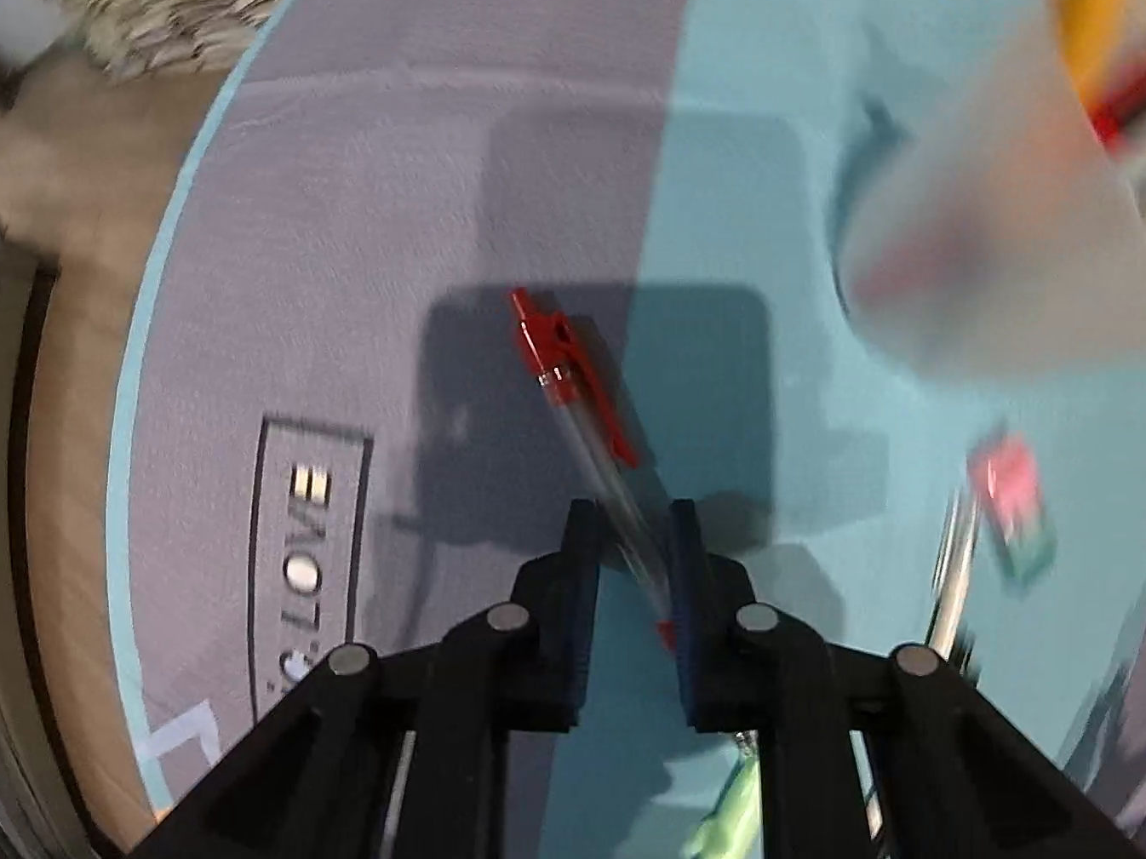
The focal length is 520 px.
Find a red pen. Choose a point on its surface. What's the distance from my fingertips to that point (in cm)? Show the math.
Where the fingertips would meet: pixel (638, 522), depth ≈ 13.1 cm
Red pen: pixel (552, 351), depth ≈ 12.2 cm
Ahead = object depth − fingertip depth = 12.2 − 13.1 = -0.9 cm
Right of the fingertips ≈ -2.0 cm
Down from the fingertips ≈ -4.3 cm
Straight-line distance = √(ahead² + right² + down²) = √((-0.9)² + (-2.0)² + (-4.3)²) = 4.8 cm
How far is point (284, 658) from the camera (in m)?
0.113
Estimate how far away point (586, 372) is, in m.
0.124
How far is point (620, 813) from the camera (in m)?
0.114
